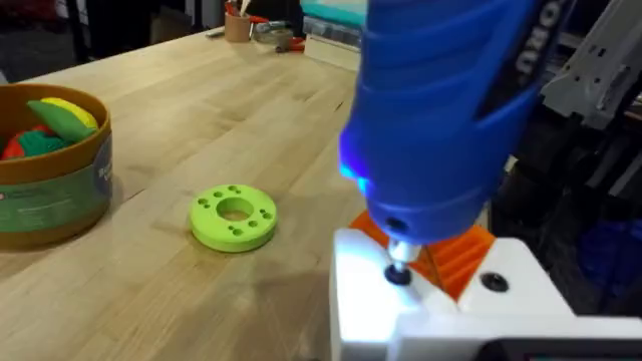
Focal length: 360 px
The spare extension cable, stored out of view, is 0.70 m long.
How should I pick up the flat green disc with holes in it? Grip it by its outer rim
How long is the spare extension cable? 0.70 m
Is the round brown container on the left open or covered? It is open at the top, with colourful items showing inside.
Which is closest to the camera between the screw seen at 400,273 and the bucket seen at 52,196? screw
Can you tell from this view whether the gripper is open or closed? No, it isn't clear
